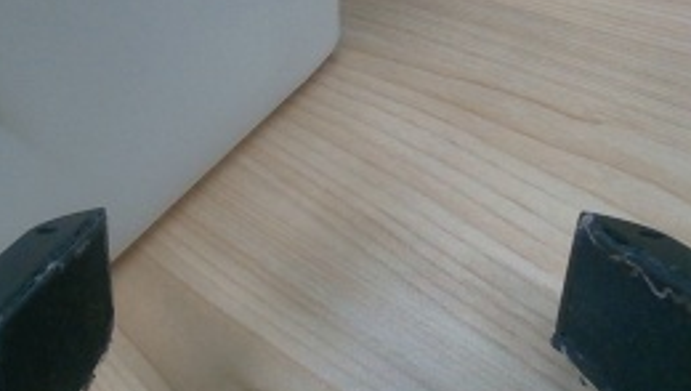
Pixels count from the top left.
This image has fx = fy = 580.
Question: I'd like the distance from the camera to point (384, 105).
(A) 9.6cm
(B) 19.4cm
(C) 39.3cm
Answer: B

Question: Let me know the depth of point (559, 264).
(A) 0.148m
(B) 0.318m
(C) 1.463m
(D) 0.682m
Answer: A

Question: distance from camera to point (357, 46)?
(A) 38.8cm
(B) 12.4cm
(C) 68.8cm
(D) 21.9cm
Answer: D

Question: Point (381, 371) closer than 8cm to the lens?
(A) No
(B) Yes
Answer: A

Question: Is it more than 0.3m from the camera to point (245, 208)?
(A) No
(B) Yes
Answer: A

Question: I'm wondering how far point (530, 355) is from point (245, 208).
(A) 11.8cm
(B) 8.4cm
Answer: B

